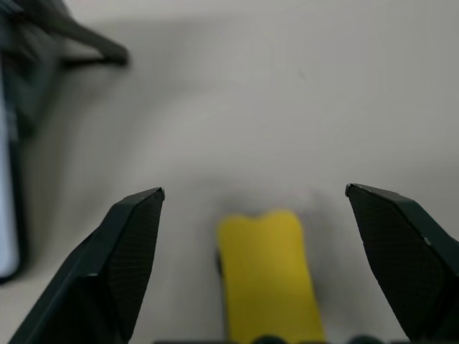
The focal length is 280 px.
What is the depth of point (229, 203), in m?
0.14
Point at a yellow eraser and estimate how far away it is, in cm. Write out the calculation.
Location: (268, 276)
Opposite edges: (224, 284), (310, 275)
Size in pixels = √((310 − 224)² + (284 − 275)²) = 86 px
Actual size ≈ 3.3 cm
Depth = focal length × actual size ÷ size in pixels = 280 × 3.3 ÷ 86 = 10.7 cm
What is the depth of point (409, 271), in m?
0.07
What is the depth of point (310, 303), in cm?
10.4
